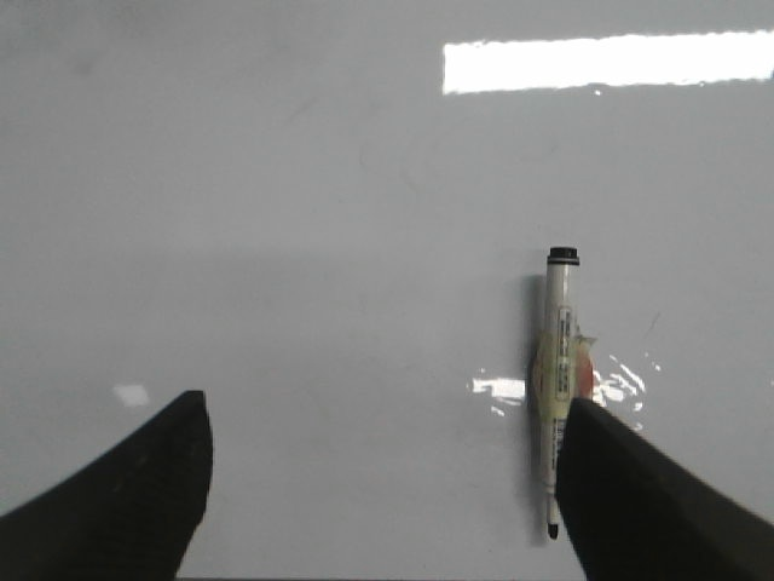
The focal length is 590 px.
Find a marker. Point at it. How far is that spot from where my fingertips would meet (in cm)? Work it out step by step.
Where the fingertips would meet: at (385, 436), depth ≈ 11.6 cm
Marker: at (562, 375), depth ≈ 28.6 cm
Ahead = object depth - fingertip depth = 28.6 - 11.6 = 17.0 cm
Right of the fingertips ≈ 8.4 cm
Down from the fingertips ≈ 1.9 cm
Distance = √(ahead² + right² + down²) = √(17.0² + 8.4² + 1.9²) = 19.1 cm
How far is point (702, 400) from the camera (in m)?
0.307
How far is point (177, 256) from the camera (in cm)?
32.1
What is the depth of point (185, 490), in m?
0.099
